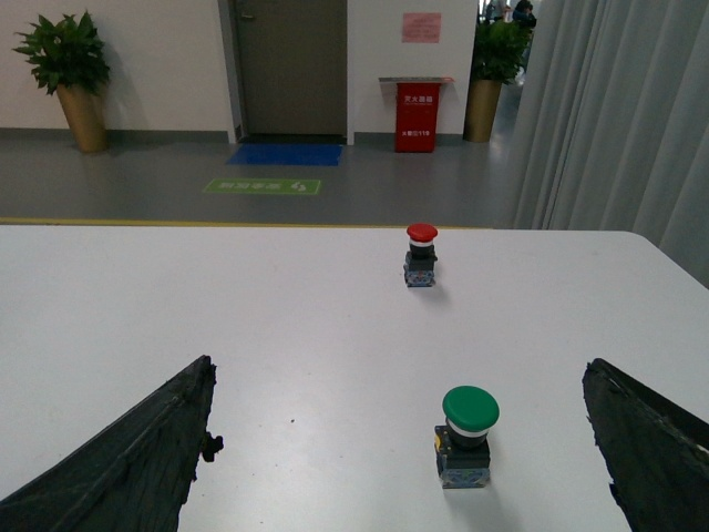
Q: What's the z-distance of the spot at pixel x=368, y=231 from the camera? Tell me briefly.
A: It's 69.3 centimetres away.
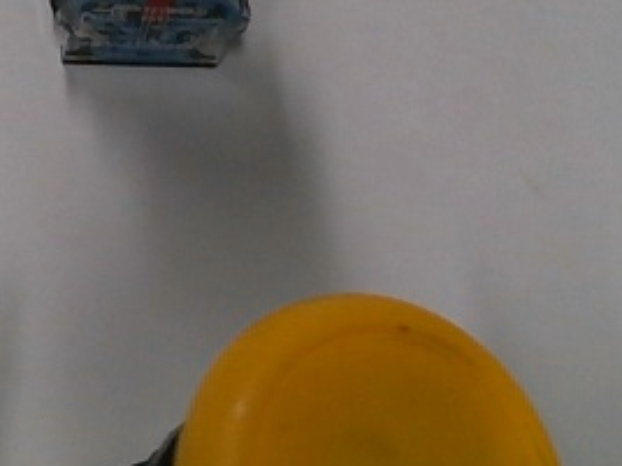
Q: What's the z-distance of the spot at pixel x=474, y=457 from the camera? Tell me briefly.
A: It's 8.5 centimetres away.
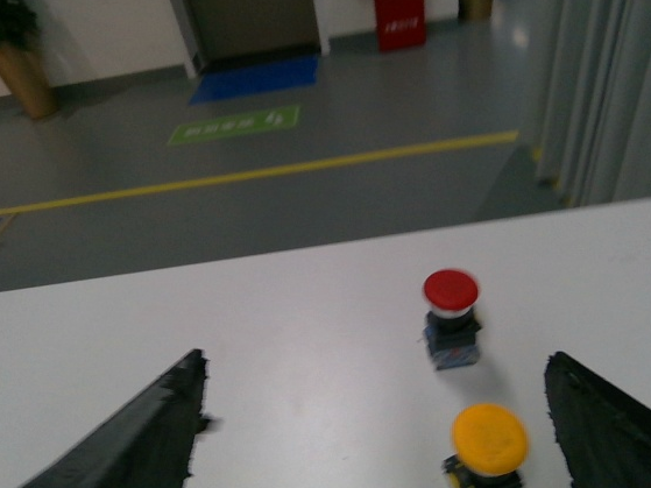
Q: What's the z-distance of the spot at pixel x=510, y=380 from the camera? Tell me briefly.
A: It's 33.2 centimetres away.
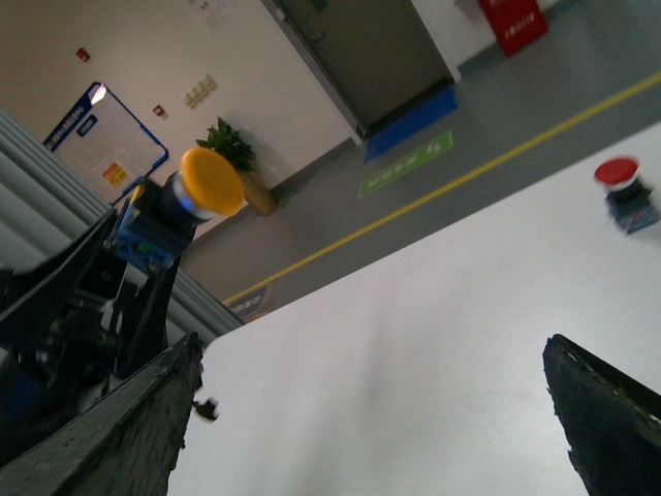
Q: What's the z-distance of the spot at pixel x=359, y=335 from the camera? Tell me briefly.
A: It's 60.0 centimetres away.
